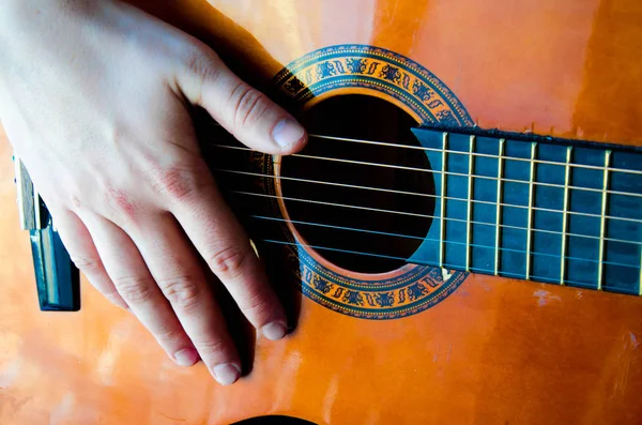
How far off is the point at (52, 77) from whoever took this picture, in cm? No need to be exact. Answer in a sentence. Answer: Looking through the camera, the point at (52, 77) is about 33 centimeters away.
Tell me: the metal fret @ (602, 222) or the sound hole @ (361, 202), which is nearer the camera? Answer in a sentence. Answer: Between the metal fret @ (602, 222) and the sound hole @ (361, 202), the one more in the foreground is the metal fret.
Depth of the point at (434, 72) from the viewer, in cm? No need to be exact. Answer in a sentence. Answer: Looking through the camera, the point at (434, 72) is about 33 centimeters away.
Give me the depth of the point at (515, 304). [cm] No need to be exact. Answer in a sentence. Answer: The estimated depth of the point at (515, 304) from the camera is 33 centimeters.
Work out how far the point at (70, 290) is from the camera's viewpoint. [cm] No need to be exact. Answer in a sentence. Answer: Relative to the camera, the point at (70, 290) sits at a depth of 39 centimeters.
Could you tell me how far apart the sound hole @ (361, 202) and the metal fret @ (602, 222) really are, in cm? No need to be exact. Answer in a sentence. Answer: From the sound hole @ (361, 202) to the metal fret @ (602, 222) it is 15 centimeters.
